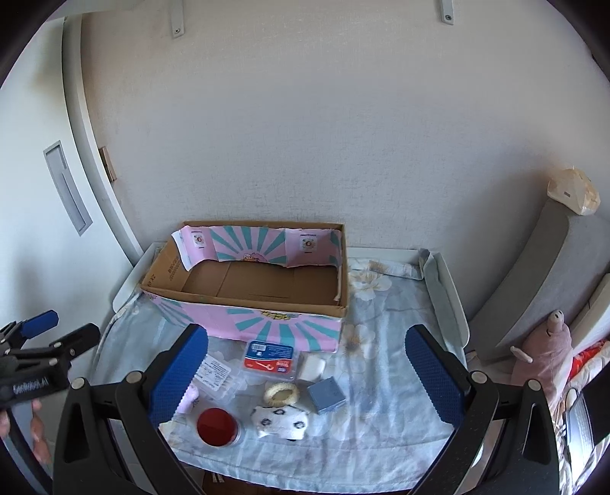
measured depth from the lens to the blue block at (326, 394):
24.0cm
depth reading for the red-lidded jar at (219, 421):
21.5cm
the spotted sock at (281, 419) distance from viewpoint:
21.6cm
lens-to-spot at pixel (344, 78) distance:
22.4cm
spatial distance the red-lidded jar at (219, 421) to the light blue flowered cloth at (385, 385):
21.6cm
